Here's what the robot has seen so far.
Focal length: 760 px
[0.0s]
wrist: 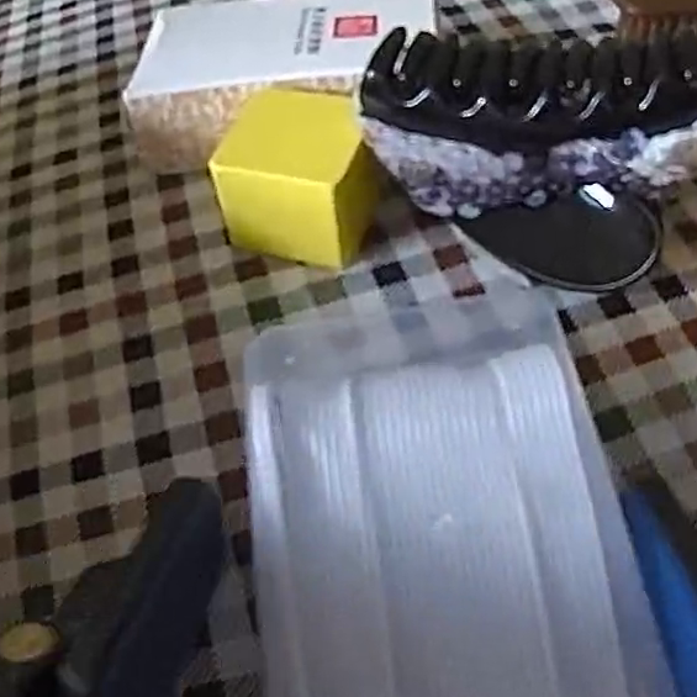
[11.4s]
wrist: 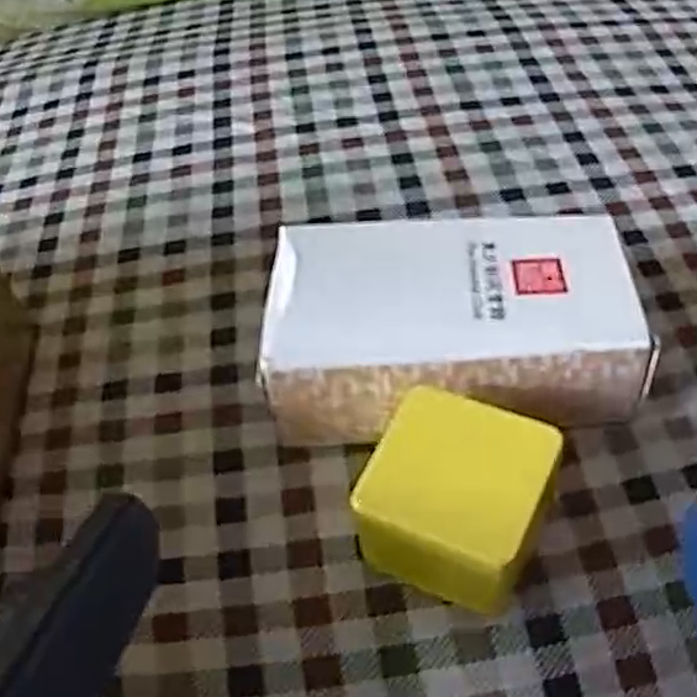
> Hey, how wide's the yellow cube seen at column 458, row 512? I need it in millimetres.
31 mm
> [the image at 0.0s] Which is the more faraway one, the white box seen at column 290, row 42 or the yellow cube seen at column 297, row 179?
Looks like the white box.
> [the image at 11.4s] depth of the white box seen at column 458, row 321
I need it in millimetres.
Maybe 145 mm.
